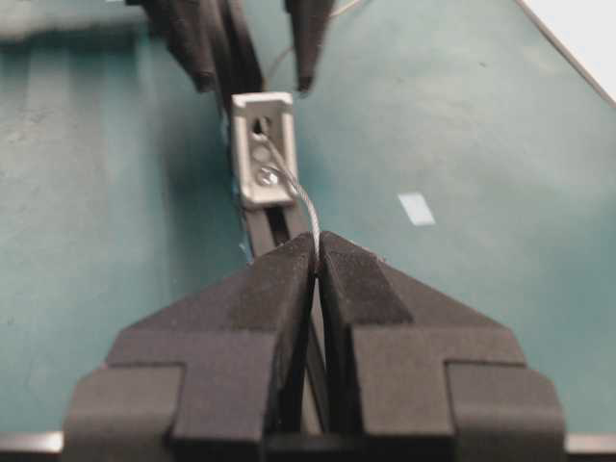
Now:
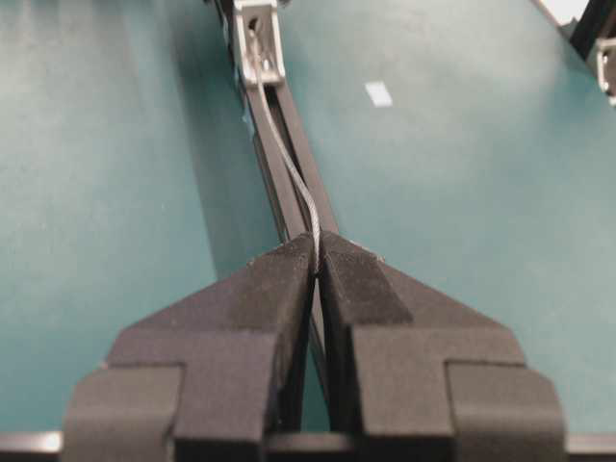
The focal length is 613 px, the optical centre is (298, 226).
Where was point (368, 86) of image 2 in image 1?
[403, 198]
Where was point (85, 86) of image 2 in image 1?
[47, 192]
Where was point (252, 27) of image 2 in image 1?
[257, 129]
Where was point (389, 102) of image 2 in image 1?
[431, 220]
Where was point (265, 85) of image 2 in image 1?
[270, 205]
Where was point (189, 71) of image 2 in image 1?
[179, 176]
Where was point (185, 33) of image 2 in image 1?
[179, 127]
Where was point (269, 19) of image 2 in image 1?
[280, 120]
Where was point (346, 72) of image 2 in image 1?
[376, 179]
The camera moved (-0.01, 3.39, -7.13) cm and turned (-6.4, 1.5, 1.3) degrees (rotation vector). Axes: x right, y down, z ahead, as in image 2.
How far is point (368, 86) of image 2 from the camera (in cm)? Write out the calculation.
Same point in image 1: (403, 198)
Lens distortion: small
Corrected for the turn = (403, 198) rotated by (6.4, -1.5, -1.3) degrees = (386, 127)
Parallax in y = 127 − 86 = 41 px
Pixels from centre = 127 − 226 = -99 px
Depth = (focal length × move down − pixels from centre × move ahead) / parallax = (613 × 3.39 − (-99) × (-7.13)) / 41 = (2078.07 − 705.87) / 41 = 1372.2 / 41 = 33.5 cm
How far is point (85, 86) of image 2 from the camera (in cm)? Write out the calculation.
Same point in image 1: (47, 192)
Lens distortion: small
Corrected for the turn = (47, 192) rotated by (6.4, -1.5, -1.3) degrees = (23, 128)
Parallax in x = 23 − 85 = -62 px
Pixels from centre = 23 − 298 = -275 px
Depth = (focal length × move right − pixels from centre × move ahead) / parallax = (613 × (-0.01) − (-275) × (-7.13)) / (-62) = (-6.13 − 1960.75) / (-62) = -1966.88 / (-62) = 31.7 cm
